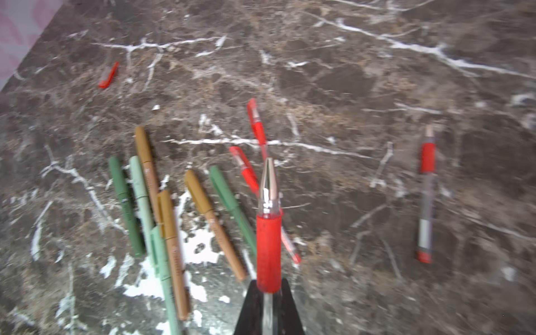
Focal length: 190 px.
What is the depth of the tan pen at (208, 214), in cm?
21.3
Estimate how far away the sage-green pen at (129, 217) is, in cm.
25.3
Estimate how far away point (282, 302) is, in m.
0.072
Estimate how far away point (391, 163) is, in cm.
21.0
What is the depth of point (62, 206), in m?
0.274
